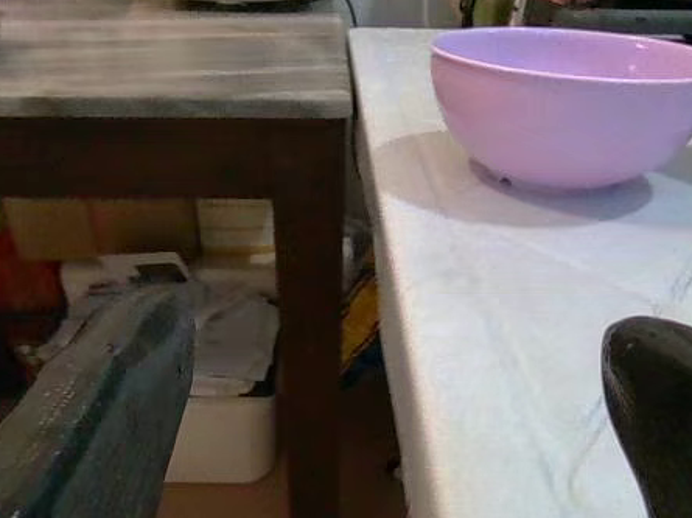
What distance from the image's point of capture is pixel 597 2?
0.74 metres

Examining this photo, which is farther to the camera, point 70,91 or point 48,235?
point 48,235

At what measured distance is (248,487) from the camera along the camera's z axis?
1032mm

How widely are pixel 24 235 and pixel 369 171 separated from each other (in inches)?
34.54

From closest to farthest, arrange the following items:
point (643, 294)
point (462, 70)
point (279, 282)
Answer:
point (643, 294) < point (462, 70) < point (279, 282)

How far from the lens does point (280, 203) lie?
21.51 inches

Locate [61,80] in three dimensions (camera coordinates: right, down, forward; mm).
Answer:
(-225, -141, 509)

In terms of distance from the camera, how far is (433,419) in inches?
6.99

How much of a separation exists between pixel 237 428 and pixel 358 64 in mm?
599

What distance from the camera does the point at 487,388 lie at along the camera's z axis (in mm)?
188

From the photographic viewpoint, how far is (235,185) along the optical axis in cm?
53.7

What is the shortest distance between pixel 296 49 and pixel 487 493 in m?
0.55

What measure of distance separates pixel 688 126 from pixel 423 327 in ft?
0.53

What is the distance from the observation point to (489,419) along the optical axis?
0.18 m

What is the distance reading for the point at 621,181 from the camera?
304 millimetres

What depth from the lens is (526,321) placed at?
8.70 inches

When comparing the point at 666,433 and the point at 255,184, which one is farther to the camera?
the point at 255,184

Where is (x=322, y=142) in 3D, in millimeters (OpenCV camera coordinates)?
(-18, -93, 511)

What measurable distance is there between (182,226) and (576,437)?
3.183 feet

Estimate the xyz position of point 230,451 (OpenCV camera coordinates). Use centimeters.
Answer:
(-18.3, 30.8, 99.0)

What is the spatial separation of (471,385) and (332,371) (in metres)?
0.47

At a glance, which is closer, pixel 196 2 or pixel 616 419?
pixel 616 419

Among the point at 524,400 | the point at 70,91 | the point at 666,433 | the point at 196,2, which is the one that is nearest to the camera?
the point at 666,433
